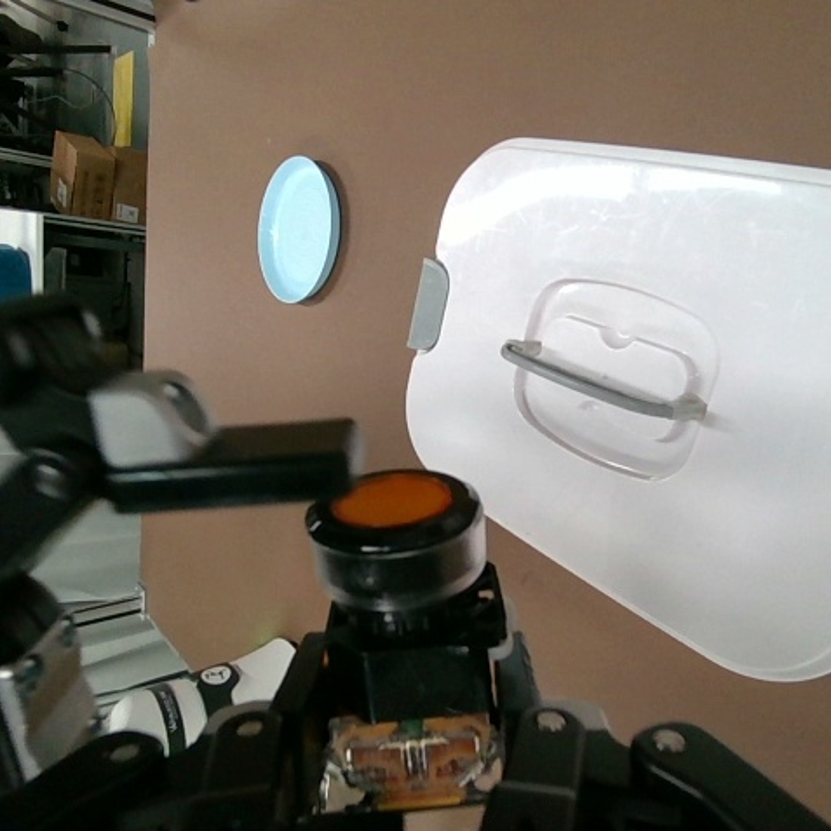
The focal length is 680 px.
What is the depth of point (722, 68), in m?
0.47
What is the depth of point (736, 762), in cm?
10.4
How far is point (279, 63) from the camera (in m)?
0.92
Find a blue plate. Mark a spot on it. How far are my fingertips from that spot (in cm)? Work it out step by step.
Where the fingertips would meet: at (414, 666), depth ≈ 16.4 cm
Blue plate: at (302, 222), depth ≈ 87.7 cm
Ahead = object depth − fingertip depth = 87.7 − 16.4 = 71.3 cm
Right of the fingertips ≈ -19.3 cm
Down from the fingertips ≈ -31.9 cm
Straight-line distance = √(ahead² + right² + down²) = √(71.3² + (-19.3)² + (-31.9)²) = 80.5 cm
